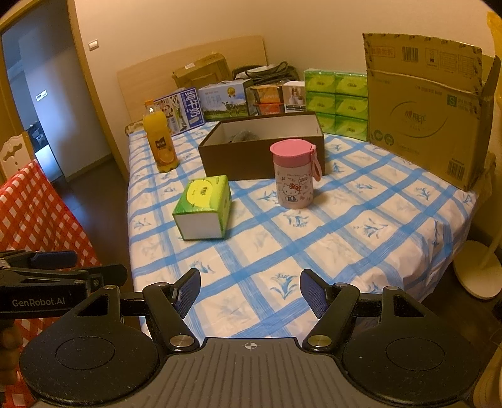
Q1. Roughly where is the orange juice bottle relative to the camera, in centimeters? Use x right, y down, z forward for the axes and give x, y, z.
A1. [-31.9, -26.4, 75.6]

Q2. Measured from the camera, what are the coordinates of the pink Hello Kitty cup along x right, y down, z forward? Please use centimeters.
A2. [9.0, -8.7, 48.0]

